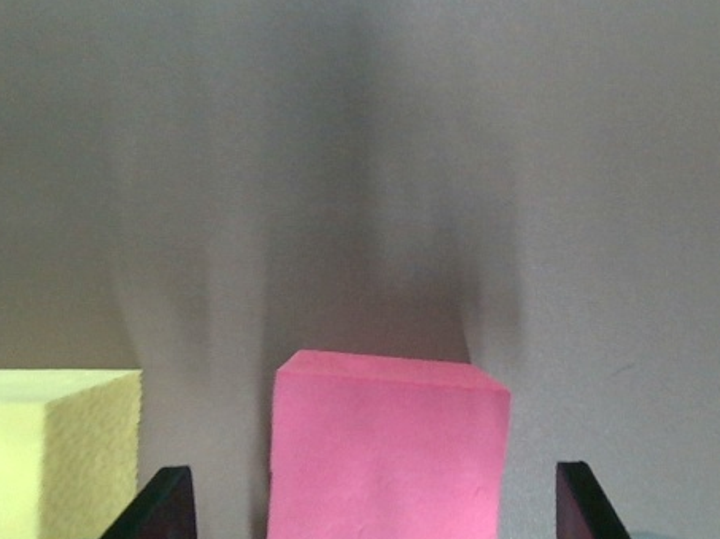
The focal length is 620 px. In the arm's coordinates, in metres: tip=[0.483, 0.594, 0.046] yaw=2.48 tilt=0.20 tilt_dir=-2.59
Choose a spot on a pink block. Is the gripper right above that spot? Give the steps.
Pink block: at (382, 484)
Going straight down, the gripper lands at: (376, 471)
Offset right in the image ~ 0.002 m
Offset up in the image ~ 0.001 m
Image right, in the arm's axes = (cos(yaw), sin(yaw)) = (cos(2.48), sin(2.48)) = (-0.789, 0.614)
Image up, in the arm's axes = (-sin(yaw), cos(yaw)) = (-0.614, -0.789)
Move = offset right * image right + offset up * image up = 0.002 * (-0.789, 0.614) + 0.001 * (-0.614, -0.789) = (-0.002, 0.000) m
New position = tip + move = (0.483, 0.594) + (-0.002, 0.000) = (0.481, 0.594) m
Length of the move = sqrt((-0.002)**2 + 0.000**2) = 0.002 m
Lined up (within 0.02 m)? 0.002 < 0.02, so yes
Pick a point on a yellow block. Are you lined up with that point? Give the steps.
Yellow block: at (18, 477)
Going straight down, the gripper lands at: (376, 471)
Offset right in the image ~ -0.086 m
Offset up in the image ~ 0.004 m
Image right, in the arm's axes = (cos(yaw), sin(yaw)) = (cos(2.48), sin(2.48)) = (-0.789, 0.614)
Image up, in the arm's axes = (-sin(yaw), cos(yaw)) = (-0.614, -0.789)
Move = offset right * image right + offset up * image up = -0.086 * (-0.789, 0.614) + 0.004 * (-0.614, -0.789) = (0.065, -0.056) m
New position = tip + move = (0.483, 0.594) + (0.065, -0.056) = (0.548, 0.538) m
Length of the move = sqrt(0.065**2 + (-0.056)**2) = 0.086 m
Lined up (within 0.02 m)? 0.086 >= 0.02, so no
